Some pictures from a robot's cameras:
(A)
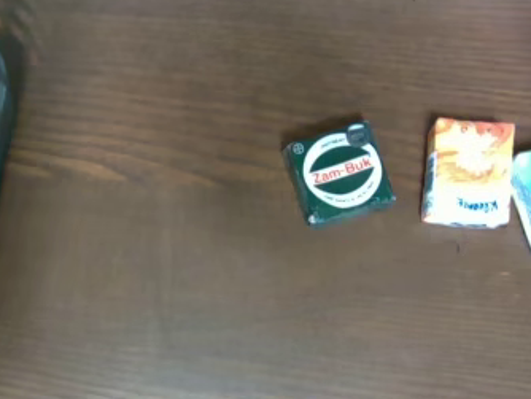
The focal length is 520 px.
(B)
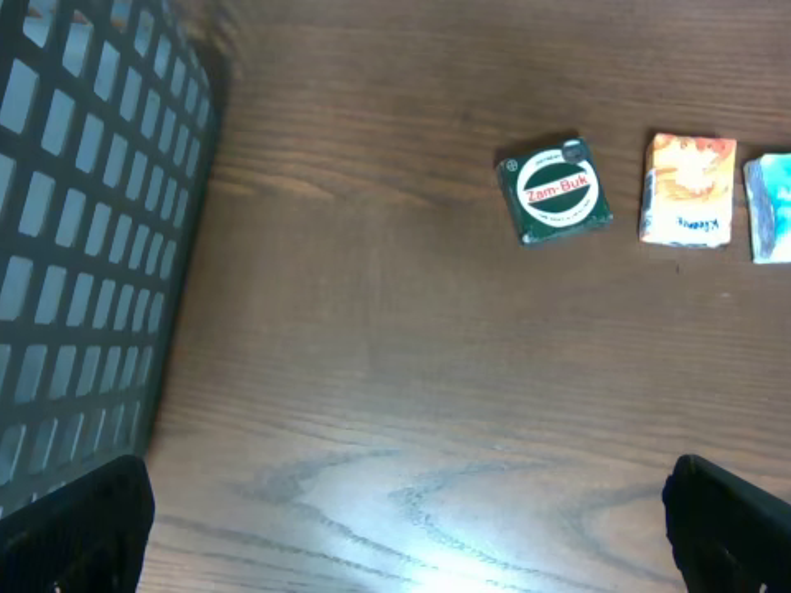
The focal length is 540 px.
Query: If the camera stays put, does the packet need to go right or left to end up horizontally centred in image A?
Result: left
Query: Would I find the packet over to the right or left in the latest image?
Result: right
